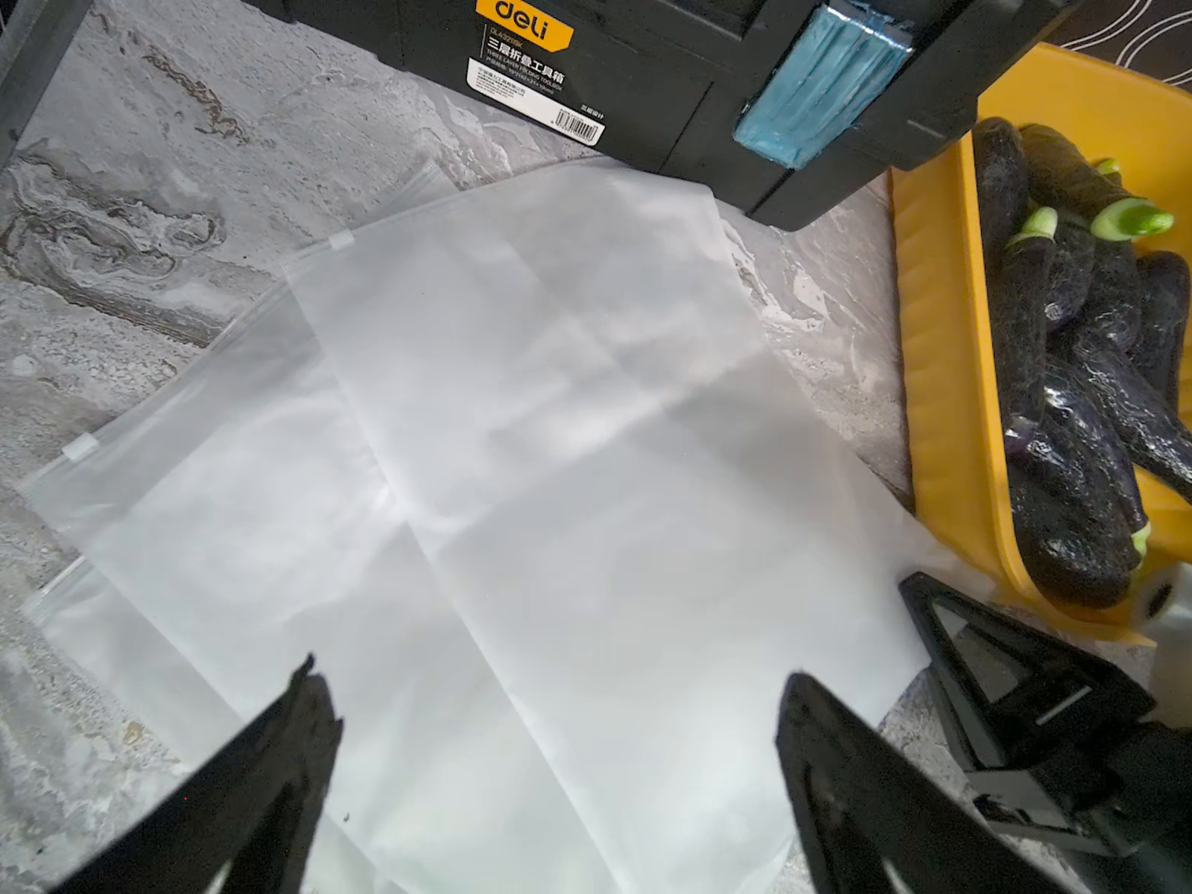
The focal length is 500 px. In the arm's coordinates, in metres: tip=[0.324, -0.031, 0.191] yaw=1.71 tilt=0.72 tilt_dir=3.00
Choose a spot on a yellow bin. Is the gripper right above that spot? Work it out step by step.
Yellow bin: pixel (939, 348)
Where the gripper would land: (482, 602)
Error right in the image: about 0.272 m
Error up in the image: about 0.137 m
Image right, in the arm's axes = (cos(yaw), sin(yaw)) = (cos(1.71), sin(1.71)) = (-0.139, 0.990)
Image up, in the arm's axes = (-sin(yaw), cos(yaw)) = (-0.990, -0.139)
Move = error right * image right + error up * image up = 0.272 * (-0.139, 0.990) + 0.137 * (-0.990, -0.139) = (-0.173, 0.250) m
New position = tip + move = (0.324, -0.031) + (-0.173, 0.250) = (0.151, 0.219) m
Length of the move = sqrt((-0.173)^2 + 0.250^2) = 0.304 m
Lined up (within 0.02 m)? 0.304 >= 0.02, so no
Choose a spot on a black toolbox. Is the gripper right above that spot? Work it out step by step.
Black toolbox: pixel (667, 68)
Where the gripper would land: (482, 602)
Error right in the image: about 0.076 m
Error up in the image: about 0.241 m
Image right, in the arm's axes = (cos(yaw), sin(yaw)) = (cos(1.71), sin(1.71)) = (-0.139, 0.990)
Image up, in the arm's axes = (-sin(yaw), cos(yaw)) = (-0.990, -0.139)
Move = error right * image right + error up * image up = 0.076 * (-0.139, 0.990) + 0.241 * (-0.990, -0.139) = (-0.249, 0.042) m
New position = tip + move = (0.324, -0.031) + (-0.249, 0.042) = (0.075, 0.011) m
Length of the move = sqrt((-0.249)^2 + 0.042^2) = 0.253 m
Lined up (within 0.02 m)? 0.253 >= 0.02, so no
